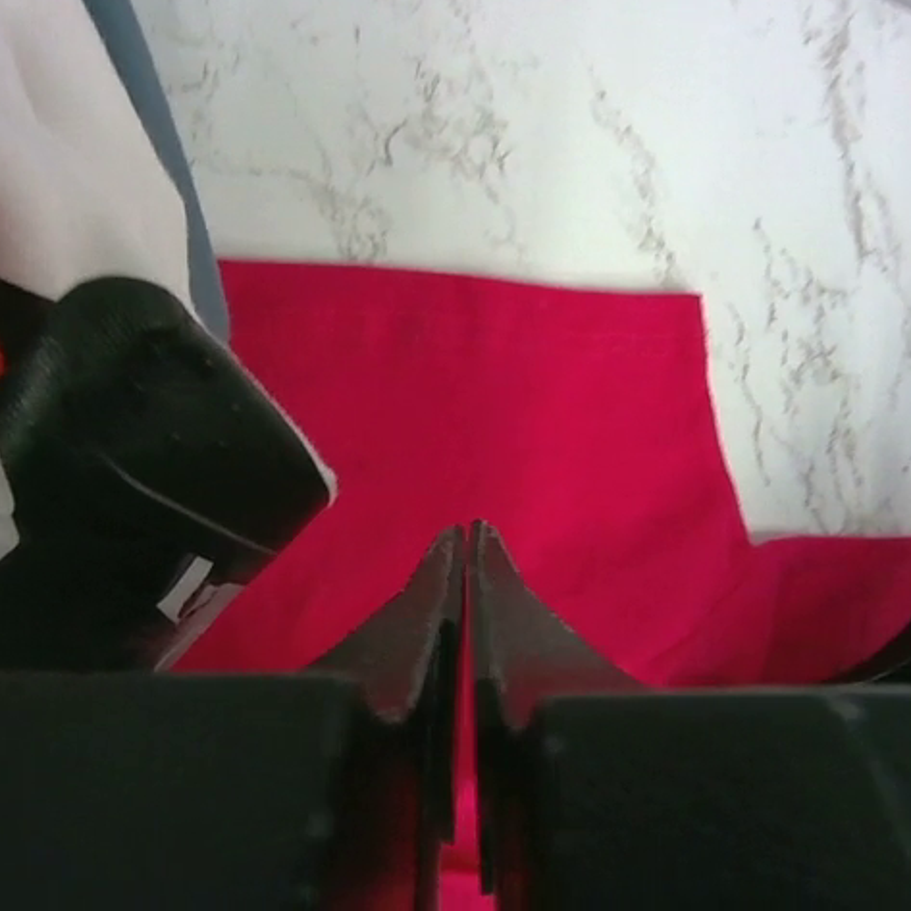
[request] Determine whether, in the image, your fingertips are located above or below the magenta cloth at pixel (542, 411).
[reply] below
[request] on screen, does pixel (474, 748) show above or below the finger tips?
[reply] below
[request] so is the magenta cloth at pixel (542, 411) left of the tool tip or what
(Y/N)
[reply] N
